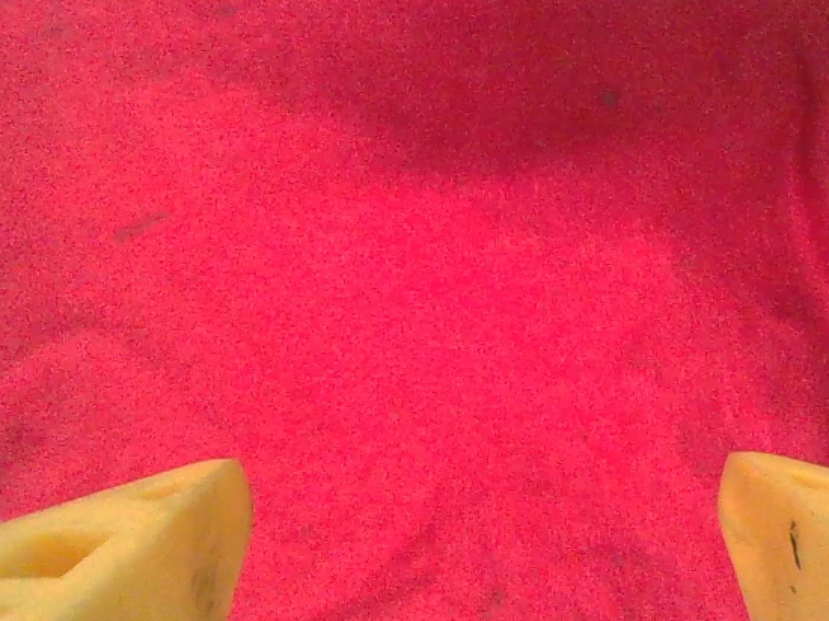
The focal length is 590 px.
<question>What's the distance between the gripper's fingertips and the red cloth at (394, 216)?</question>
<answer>Something like 15.6 cm.</answer>
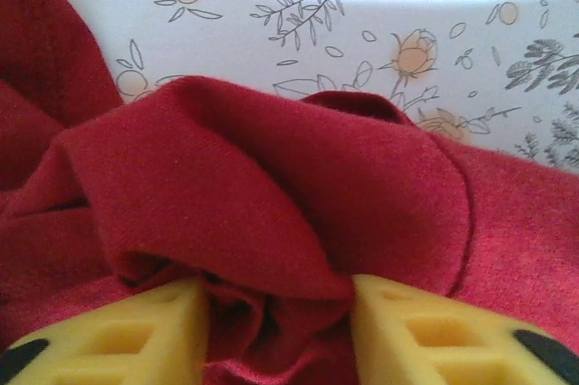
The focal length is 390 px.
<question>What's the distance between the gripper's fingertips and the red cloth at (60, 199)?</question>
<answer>Something like 5.9 cm.</answer>
